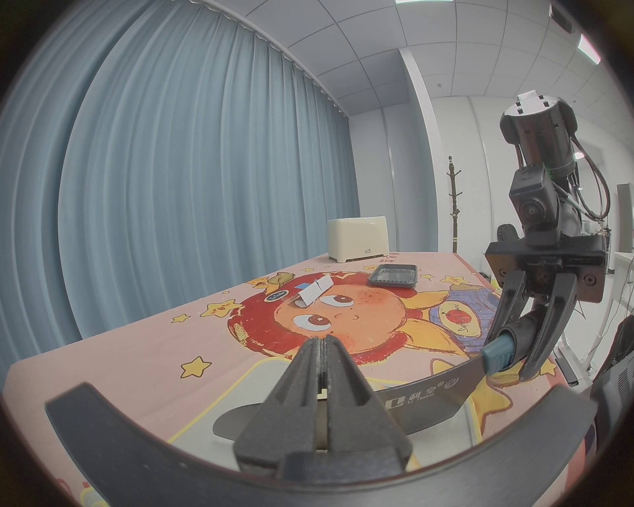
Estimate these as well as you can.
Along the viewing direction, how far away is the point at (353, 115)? 259 cm
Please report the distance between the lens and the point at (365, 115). 249 cm
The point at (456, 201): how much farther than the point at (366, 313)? 170 cm
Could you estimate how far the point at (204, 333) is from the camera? 22 cm
